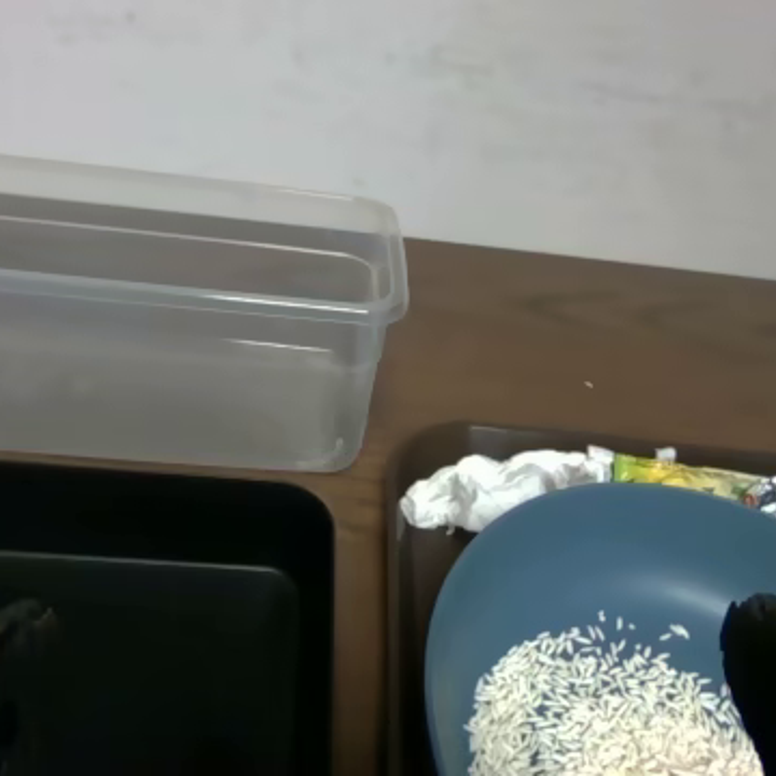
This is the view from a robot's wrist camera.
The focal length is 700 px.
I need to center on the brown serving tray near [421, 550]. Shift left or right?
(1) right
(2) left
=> (1)
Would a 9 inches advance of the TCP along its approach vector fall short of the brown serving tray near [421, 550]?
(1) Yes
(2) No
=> (2)
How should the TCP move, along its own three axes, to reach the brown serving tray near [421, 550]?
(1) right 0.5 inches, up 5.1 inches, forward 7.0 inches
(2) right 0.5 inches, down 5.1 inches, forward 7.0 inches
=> (2)
